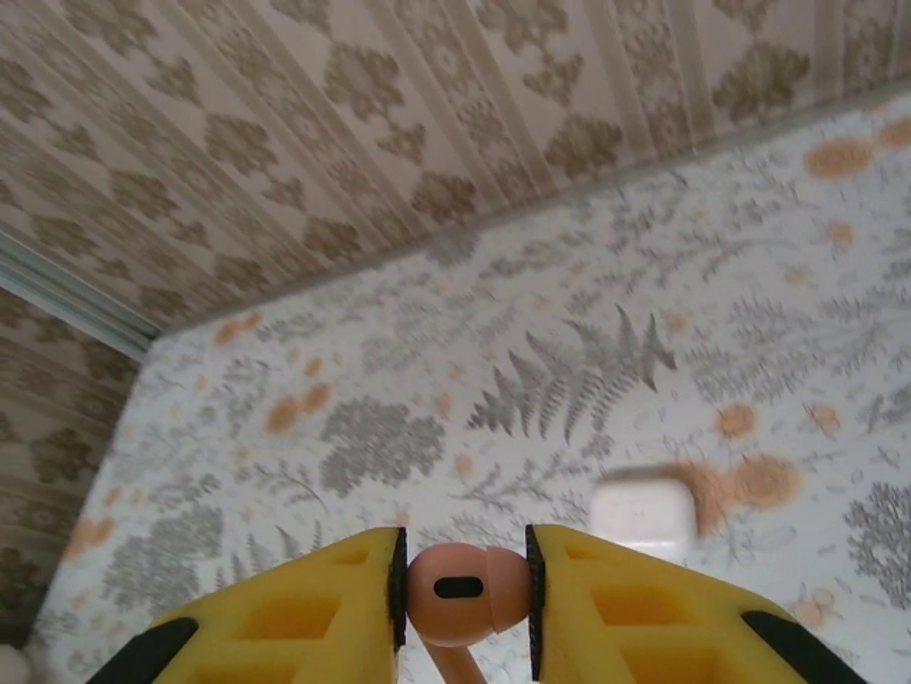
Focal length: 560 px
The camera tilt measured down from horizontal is 46°.
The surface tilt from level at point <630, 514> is 7°.
